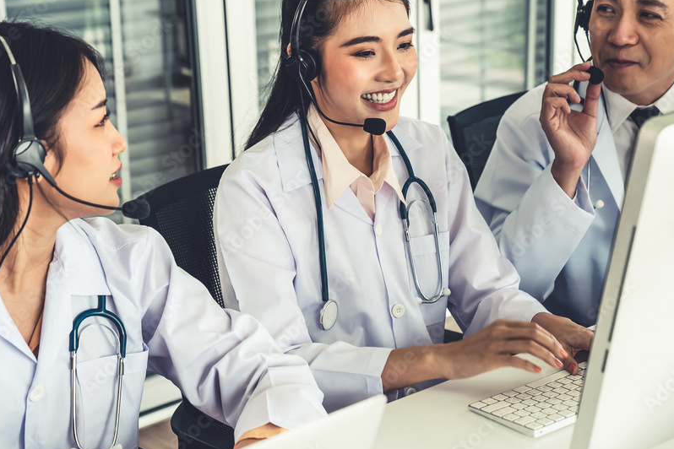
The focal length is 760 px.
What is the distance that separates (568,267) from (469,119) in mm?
431

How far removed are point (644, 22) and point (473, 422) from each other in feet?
3.31

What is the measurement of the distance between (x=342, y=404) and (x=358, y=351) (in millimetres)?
97

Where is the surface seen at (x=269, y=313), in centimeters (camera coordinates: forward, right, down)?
(131, -12, 15)

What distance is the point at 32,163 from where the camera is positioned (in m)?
1.01

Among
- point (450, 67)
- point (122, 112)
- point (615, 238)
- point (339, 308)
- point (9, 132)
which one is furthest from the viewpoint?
point (450, 67)

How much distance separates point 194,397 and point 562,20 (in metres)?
2.90

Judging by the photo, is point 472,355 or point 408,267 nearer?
point 472,355

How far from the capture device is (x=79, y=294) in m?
1.16

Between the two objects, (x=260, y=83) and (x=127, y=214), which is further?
(x=260, y=83)

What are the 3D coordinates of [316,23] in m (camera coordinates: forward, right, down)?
(1.47, -0.04, -0.39)

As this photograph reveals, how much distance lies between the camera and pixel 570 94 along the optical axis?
1.62 meters

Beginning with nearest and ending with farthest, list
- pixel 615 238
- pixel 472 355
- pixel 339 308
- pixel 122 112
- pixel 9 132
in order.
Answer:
pixel 615 238 → pixel 9 132 → pixel 472 355 → pixel 339 308 → pixel 122 112

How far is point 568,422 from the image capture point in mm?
1070

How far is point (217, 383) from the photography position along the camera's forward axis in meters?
1.21

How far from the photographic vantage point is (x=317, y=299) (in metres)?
1.44

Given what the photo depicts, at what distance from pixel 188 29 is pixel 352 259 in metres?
1.29

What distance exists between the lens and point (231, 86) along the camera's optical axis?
8.23ft

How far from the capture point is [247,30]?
98.5 inches

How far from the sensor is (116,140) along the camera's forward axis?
1.17 metres

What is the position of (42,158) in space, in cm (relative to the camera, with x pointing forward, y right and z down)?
(102, -39, -9)

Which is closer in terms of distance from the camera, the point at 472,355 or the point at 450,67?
the point at 472,355

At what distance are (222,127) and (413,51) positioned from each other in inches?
44.5
